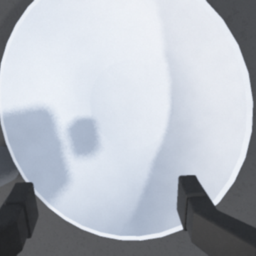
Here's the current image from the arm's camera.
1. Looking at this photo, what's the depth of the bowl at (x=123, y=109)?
About 0.243 m
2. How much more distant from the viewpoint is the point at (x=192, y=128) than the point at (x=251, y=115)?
About 0.060 m
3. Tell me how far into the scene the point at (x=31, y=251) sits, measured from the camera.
About 0.323 m
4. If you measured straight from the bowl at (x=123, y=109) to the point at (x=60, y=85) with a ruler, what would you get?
About 0.061 m
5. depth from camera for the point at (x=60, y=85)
About 0.250 m
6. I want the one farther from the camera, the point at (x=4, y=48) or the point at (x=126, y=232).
The point at (x=4, y=48)
